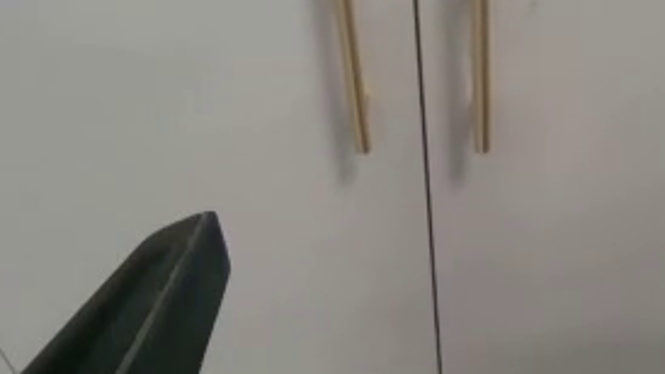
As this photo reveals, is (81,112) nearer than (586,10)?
No

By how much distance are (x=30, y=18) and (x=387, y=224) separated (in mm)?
272

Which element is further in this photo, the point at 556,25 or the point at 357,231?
the point at 357,231

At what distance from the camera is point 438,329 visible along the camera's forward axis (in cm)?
68.3

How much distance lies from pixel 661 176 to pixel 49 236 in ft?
1.542

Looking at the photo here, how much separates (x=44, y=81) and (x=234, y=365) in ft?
0.985

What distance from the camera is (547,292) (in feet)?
2.104

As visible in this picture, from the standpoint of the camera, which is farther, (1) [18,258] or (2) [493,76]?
(1) [18,258]

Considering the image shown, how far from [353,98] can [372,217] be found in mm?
131

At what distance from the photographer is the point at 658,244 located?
23.48 inches

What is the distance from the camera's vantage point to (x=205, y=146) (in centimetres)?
59.2

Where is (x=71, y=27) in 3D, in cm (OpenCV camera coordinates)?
(-16.2, -9.8, 54.5)

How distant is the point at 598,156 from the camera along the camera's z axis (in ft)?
1.819

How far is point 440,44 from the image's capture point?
1.700ft

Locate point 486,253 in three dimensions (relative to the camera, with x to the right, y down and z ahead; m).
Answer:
(0.120, 0.052, 0.622)

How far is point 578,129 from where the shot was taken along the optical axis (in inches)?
21.40

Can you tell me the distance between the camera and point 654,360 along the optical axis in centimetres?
67.7

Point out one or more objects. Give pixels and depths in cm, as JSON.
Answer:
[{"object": "double cabinet doors", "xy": [421, 139], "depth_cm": 56.5}]
